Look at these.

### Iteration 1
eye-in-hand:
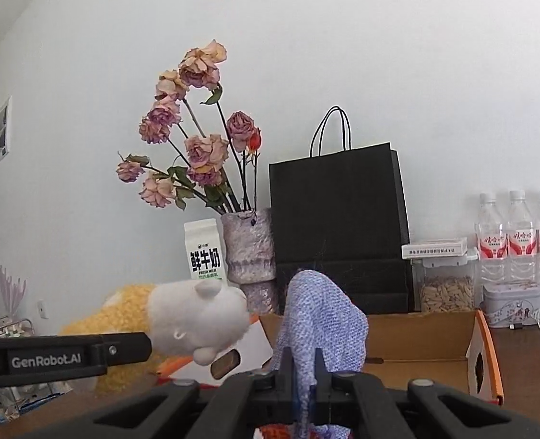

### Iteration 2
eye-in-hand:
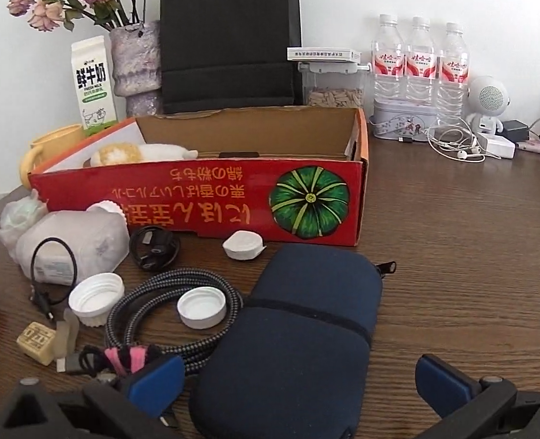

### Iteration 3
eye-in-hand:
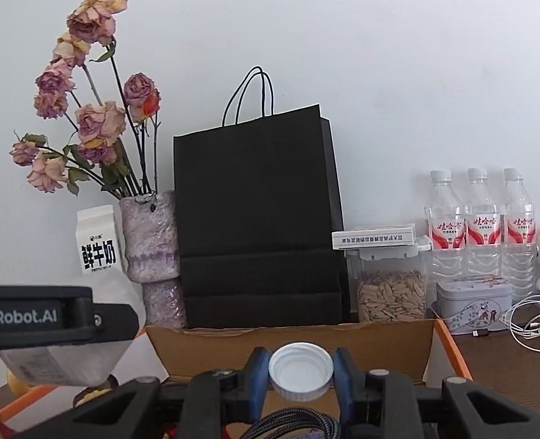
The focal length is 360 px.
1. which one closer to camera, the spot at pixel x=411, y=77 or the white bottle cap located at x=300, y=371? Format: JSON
{"result": "white bottle cap located at x=300, y=371"}
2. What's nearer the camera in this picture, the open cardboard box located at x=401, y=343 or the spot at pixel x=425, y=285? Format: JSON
{"result": "open cardboard box located at x=401, y=343"}
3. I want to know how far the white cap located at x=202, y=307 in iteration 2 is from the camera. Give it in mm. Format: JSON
{"result_mm": 209}
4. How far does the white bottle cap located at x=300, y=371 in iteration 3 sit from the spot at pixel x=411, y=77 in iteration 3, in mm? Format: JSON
{"result_mm": 555}
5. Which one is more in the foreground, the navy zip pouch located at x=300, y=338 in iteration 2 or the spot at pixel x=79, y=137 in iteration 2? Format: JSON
{"result": "navy zip pouch located at x=300, y=338 in iteration 2"}
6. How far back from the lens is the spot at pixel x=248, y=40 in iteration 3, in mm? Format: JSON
{"result_mm": 619}
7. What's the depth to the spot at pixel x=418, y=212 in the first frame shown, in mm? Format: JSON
{"result_mm": 668}
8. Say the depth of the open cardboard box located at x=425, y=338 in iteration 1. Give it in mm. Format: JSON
{"result_mm": 417}
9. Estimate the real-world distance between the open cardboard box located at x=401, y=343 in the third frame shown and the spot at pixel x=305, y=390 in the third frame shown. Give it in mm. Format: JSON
{"result_mm": 226}
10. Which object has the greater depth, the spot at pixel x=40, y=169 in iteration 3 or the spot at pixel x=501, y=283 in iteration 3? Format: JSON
{"result": "spot at pixel x=40, y=169 in iteration 3"}
